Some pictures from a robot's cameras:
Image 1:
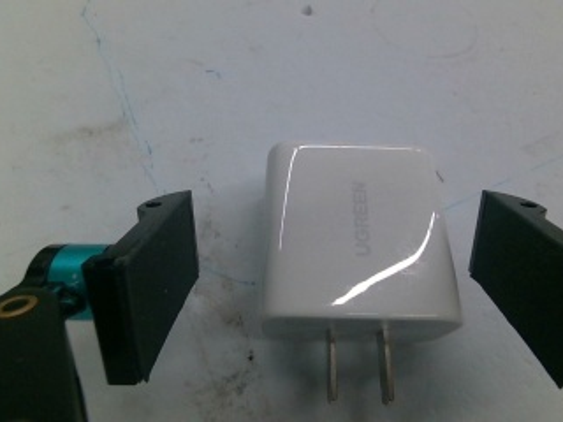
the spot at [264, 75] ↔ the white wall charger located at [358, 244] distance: 0.096 m
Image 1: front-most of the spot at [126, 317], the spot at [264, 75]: the spot at [126, 317]
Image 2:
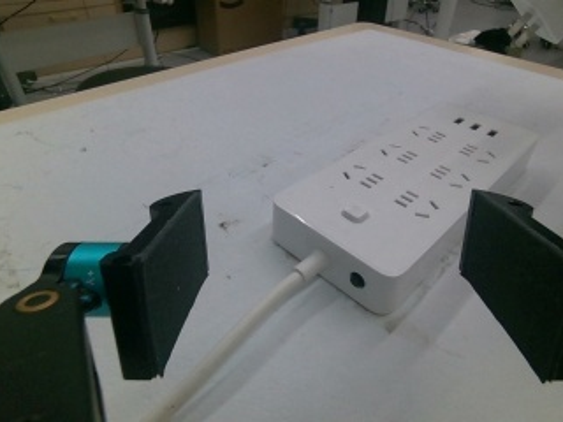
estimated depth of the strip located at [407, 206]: 0.214 m
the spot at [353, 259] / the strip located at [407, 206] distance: 0.054 m
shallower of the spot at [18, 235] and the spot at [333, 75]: the spot at [18, 235]
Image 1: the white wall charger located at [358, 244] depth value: 0.086 m
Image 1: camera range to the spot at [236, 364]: 0.100 m
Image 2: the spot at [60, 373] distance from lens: 0.051 m
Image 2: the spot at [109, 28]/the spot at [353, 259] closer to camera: the spot at [353, 259]
